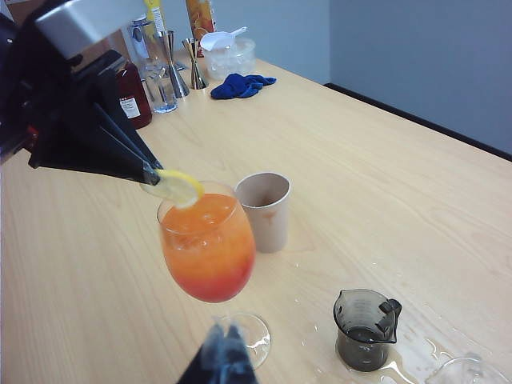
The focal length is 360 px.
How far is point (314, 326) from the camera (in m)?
0.41
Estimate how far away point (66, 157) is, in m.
0.26
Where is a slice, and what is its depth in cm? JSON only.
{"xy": [180, 188], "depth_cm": 29.4}
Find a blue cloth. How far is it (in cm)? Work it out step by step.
Pixel: (242, 84)
Edges: (243, 75), (243, 98)
Size in pixels = 98 - 75 = 23 px
True size ≈ 6.4 cm
Distance = focal length × true size / size in pixels = 360 × 6.4 / 23 = 100.2 cm
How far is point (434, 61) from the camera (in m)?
1.80
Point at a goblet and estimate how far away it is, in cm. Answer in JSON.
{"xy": [210, 249], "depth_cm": 27.4}
